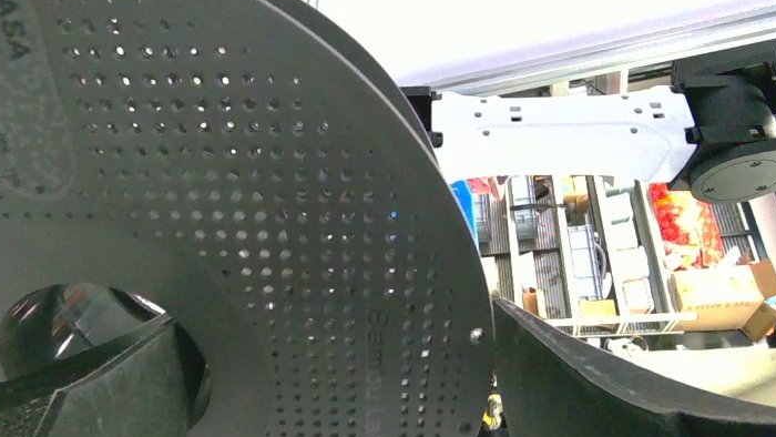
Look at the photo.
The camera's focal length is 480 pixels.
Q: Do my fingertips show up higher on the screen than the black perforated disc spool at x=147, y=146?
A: No
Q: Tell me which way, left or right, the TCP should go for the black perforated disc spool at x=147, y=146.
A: Left
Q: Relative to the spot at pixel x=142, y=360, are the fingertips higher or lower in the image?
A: Higher
